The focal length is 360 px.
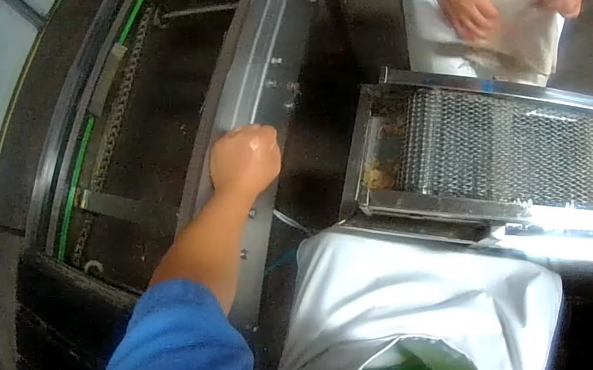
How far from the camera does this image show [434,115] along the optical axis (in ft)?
1.593

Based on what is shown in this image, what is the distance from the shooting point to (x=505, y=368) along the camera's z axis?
16.45 inches

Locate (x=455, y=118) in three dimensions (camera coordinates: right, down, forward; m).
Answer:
(0.225, -0.095, 0.474)

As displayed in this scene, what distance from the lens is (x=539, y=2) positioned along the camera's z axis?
1.343 feet

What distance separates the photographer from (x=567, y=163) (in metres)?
0.404

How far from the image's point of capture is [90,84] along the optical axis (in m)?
0.641

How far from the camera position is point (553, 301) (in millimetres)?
494

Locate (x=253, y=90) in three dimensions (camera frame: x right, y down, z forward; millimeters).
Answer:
(-65, -136, 512)

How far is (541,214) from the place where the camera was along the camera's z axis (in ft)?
1.344

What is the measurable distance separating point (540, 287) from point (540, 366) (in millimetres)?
149

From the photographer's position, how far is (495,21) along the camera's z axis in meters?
0.481

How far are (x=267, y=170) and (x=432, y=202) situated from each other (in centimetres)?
22.2

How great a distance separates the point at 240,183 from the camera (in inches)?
17.12

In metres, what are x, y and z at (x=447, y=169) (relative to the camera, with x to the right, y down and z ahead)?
(0.203, -0.020, 0.458)

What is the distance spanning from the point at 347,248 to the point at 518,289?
0.308m
